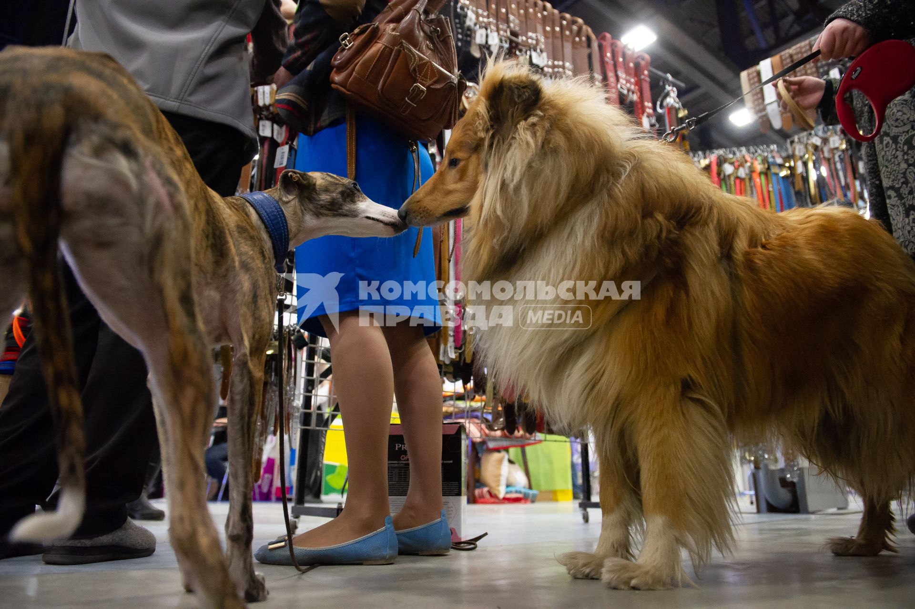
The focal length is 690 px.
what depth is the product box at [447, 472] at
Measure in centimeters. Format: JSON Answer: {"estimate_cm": 166.8}
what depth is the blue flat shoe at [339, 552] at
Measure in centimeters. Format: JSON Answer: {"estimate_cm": 113.3}
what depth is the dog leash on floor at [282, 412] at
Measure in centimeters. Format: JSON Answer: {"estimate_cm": 104.5}
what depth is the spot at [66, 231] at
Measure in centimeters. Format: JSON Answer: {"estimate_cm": 62.7}
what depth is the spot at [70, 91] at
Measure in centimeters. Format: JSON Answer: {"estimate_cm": 61.7}
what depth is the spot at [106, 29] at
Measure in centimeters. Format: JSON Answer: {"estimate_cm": 114.0}
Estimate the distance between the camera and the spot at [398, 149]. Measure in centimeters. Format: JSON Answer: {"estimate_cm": 138.7}
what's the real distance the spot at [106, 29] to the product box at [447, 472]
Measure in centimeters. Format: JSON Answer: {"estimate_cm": 115.9}
